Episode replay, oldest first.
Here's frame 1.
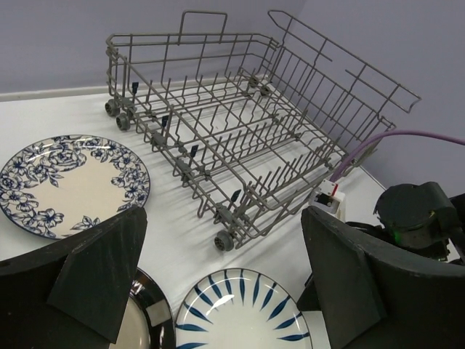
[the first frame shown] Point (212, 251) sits 47.1 centimeters from the camera.
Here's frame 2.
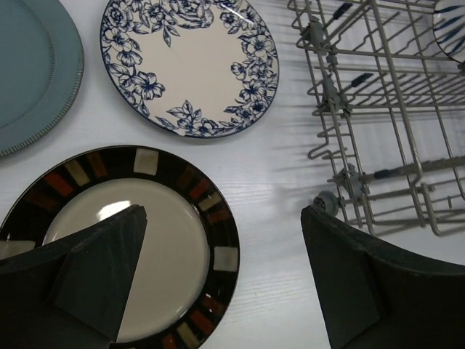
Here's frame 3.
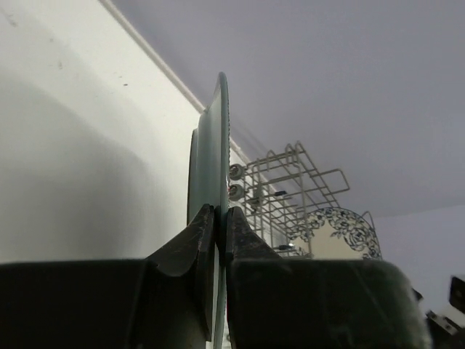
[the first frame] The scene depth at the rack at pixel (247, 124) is 69.0 centimeters.
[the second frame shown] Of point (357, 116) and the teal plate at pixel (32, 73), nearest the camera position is the teal plate at pixel (32, 73).
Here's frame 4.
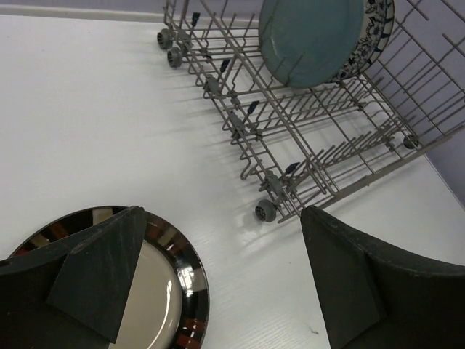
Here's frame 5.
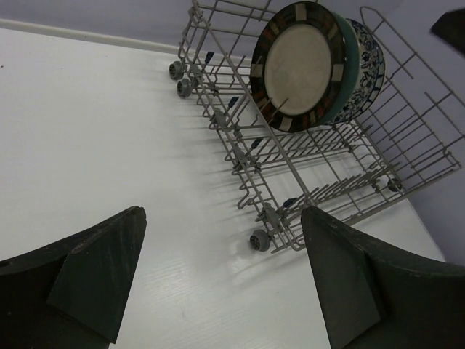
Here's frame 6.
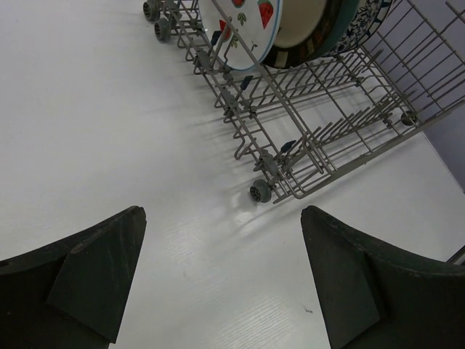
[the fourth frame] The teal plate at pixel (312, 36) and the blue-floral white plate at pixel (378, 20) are 11.9 centimeters apart.
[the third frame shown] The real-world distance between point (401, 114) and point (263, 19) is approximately 34.6 centimeters.
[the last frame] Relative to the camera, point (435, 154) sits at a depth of 67.7 centimeters.
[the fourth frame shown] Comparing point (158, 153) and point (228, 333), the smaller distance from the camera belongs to point (228, 333).
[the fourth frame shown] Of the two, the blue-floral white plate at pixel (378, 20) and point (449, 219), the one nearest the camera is the blue-floral white plate at pixel (378, 20).
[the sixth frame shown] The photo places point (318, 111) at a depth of 56.6 centimeters.
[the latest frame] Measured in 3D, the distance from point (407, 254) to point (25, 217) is 36.5 centimeters.
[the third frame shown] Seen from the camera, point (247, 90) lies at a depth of 54.4 centimeters.
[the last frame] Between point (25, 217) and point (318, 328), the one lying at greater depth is point (318, 328).
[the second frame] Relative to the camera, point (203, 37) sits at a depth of 35.8 centimeters.
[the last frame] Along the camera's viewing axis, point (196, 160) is 42.4 centimeters out.
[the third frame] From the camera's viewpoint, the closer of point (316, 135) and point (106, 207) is point (106, 207).
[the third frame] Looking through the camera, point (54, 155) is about 27.4 centimeters away.
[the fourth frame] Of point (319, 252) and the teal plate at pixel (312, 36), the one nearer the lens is point (319, 252).
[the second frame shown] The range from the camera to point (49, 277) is 7.3 centimeters.
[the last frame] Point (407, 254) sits 8.1 centimeters from the camera.
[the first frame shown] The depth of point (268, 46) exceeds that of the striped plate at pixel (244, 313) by 40.5 centimeters.
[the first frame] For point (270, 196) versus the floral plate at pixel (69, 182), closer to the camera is the floral plate at pixel (69, 182).
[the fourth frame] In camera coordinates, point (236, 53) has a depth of 38.1 centimeters.
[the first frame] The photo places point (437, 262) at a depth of 7.3 centimeters.
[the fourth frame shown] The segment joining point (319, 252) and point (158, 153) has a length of 35.3 centimeters.
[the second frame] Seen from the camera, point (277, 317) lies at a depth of 33.8 centimeters.
